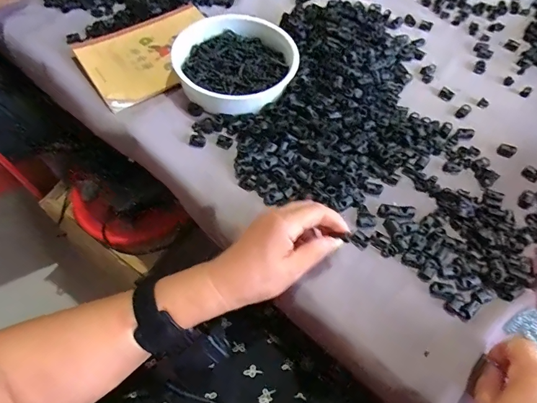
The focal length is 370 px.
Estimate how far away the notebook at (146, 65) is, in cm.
55.3
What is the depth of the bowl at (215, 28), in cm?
50.9
